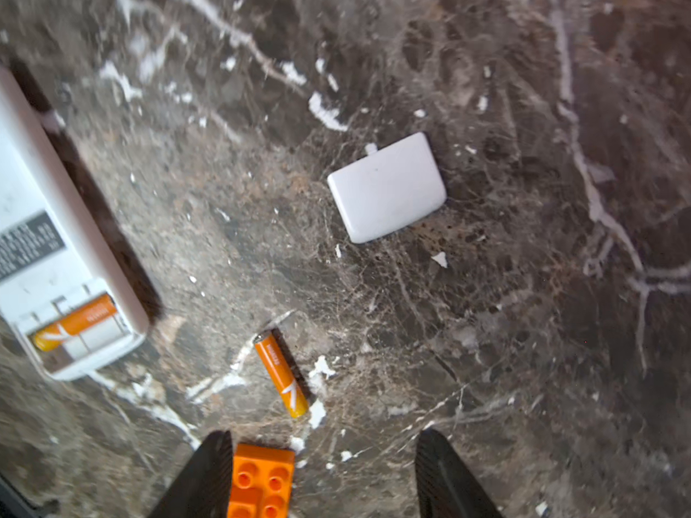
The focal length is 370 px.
**Question:** Gripper vs the black label in the camera picture: move up or move down to point straight at it?
Options: down | up
**Answer:** up

**Question:** Relative to the gripper, how far over to the left or right is the battery at (x=268, y=348)?
Options: 2.4 centimeters to the right | 2.4 centimeters to the left
**Answer:** 2.4 centimeters to the left

**Question:** What planar nudge makes the fingers point straight at the orange brick at (x=257, y=512)?
Options: 3.1 centimeters to the right; 11.2 centimeters up | 3.1 centimeters to the left; 11.2 centimeters up | 3.1 centimeters to the right; 11.2 centimeters down | 3.1 centimeters to the left; 11.2 centimeters down
**Answer:** 3.1 centimeters to the left; 11.2 centimeters down

**Question:** Could you tell me how far to the left or right the black label is from the fingers?
Options: 12.4 centimeters to the right | 12.4 centimeters to the left
**Answer:** 12.4 centimeters to the left

